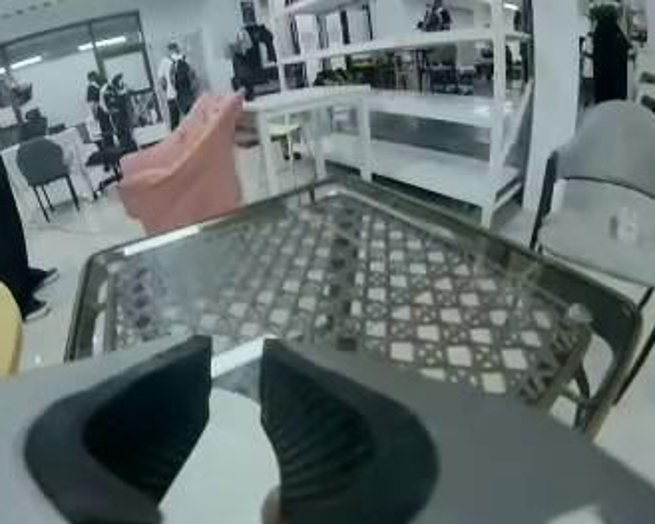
Does the spot at pixel (x=516, y=228) appear closer to the camera than the spot at pixel (x=502, y=262) in this picture?
(1) No
(2) Yes
1
How far does the camera sit from the spot at pixel (x=321, y=152)?
(1) 0.6 m
(2) 2.3 m
(3) 1.2 m
2
Is it the case that the spot at pixel (x=317, y=232) lies farther from the camera than the spot at pixel (x=98, y=238)?
(1) No
(2) Yes
1
The spot at pixel (x=74, y=244) and the spot at pixel (x=311, y=194): which one is nearer to the camera?
(1) the spot at pixel (x=74, y=244)
(2) the spot at pixel (x=311, y=194)
2
